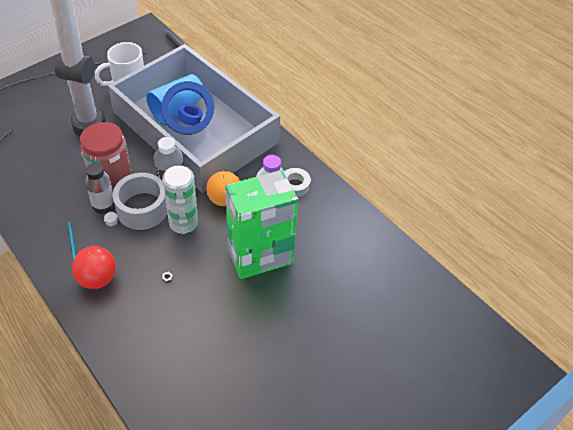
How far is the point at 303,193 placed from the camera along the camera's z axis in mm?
1294

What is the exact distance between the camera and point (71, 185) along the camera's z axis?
50.70 inches

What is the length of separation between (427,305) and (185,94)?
620 mm

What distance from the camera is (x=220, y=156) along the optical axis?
4.118 feet

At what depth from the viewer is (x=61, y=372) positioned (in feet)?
5.777

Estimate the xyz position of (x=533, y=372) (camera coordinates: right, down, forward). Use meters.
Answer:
(0.375, 0.239, 1.100)

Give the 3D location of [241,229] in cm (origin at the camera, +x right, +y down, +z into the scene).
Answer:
(-6.9, 2.2, 106.4)

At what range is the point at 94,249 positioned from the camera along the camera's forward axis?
112.2 cm

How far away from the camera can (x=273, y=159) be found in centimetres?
116.3

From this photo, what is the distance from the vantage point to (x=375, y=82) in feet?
8.193

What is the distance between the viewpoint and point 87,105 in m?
1.313

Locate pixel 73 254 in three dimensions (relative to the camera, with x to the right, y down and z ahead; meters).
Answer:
(-0.375, 0.070, 1.183)

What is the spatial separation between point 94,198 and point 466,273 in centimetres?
118.2

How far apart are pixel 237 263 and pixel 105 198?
0.275 meters

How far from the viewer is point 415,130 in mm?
2353
